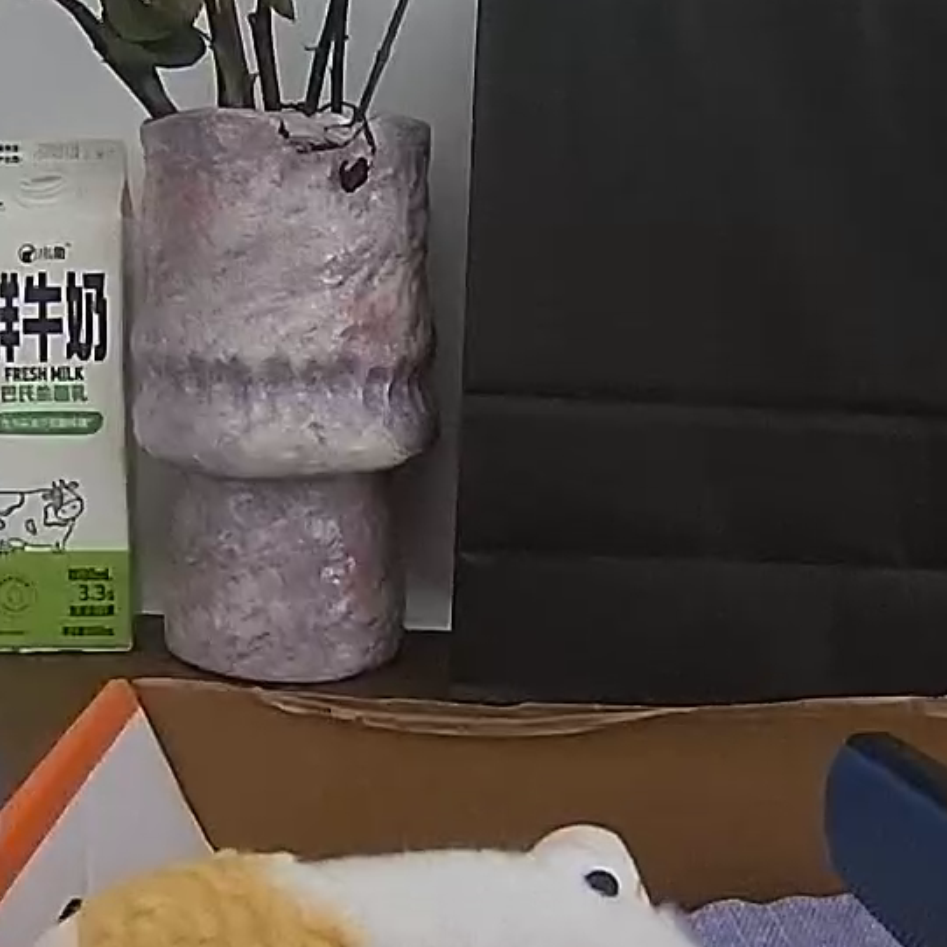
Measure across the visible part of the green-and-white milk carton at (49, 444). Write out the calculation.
Physical size ~ 23.4 cm
Endpoints: (45, 142), (53, 651)
Size in the image = sqrt((53 - 45)**2 + (651 - 142)**2) = 509 px
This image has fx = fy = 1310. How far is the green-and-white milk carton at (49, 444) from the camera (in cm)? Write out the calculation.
Depth = focal length * physical size / size in the image = 1310 * 23.4 / 509 = 60.2 cm
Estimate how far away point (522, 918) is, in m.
0.211
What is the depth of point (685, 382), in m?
0.516
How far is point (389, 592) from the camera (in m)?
0.580
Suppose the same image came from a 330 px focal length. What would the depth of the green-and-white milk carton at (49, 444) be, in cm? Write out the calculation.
Depth = focal length * physical size / size in the image = 330 * 23.4 / 509 = 15.2 cm
